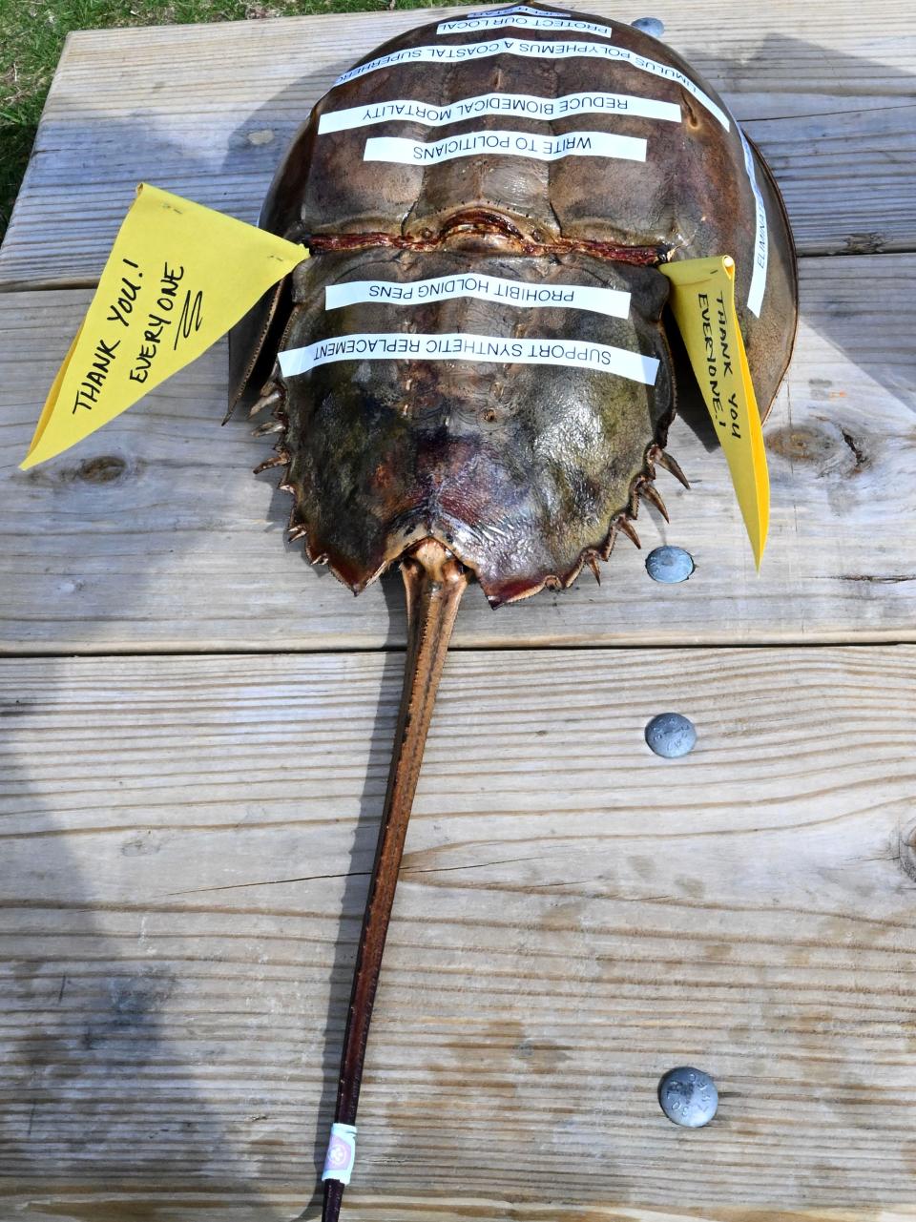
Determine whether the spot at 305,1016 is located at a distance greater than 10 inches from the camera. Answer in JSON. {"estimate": true}
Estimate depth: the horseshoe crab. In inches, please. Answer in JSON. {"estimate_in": 24}
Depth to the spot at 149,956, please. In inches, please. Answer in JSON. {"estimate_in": 24}
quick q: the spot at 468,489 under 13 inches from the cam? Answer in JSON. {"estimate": false}
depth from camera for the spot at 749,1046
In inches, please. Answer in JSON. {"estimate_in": 23}
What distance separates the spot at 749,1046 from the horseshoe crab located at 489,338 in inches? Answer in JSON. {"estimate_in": 10}
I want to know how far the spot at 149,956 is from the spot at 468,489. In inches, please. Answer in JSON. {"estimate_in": 8}
